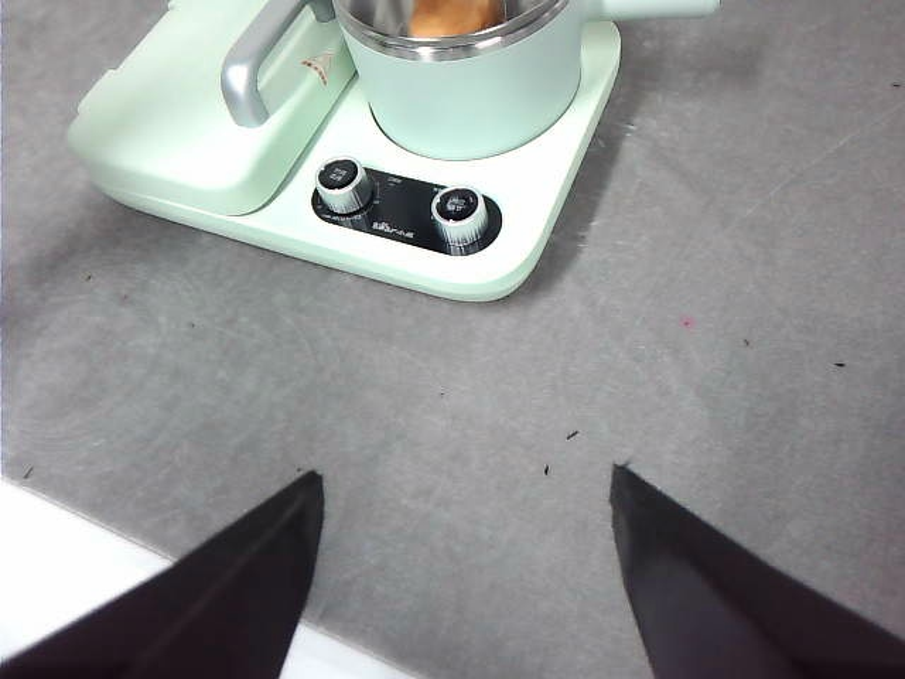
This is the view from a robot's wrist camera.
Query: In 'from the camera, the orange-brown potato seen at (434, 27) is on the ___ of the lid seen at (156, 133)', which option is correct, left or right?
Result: right
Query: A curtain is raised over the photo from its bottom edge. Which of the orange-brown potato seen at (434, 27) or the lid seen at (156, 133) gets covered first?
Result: the lid
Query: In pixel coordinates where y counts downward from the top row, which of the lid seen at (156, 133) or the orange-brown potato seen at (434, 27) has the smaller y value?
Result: the orange-brown potato
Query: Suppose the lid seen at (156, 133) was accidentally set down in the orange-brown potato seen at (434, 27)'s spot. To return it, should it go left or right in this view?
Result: left
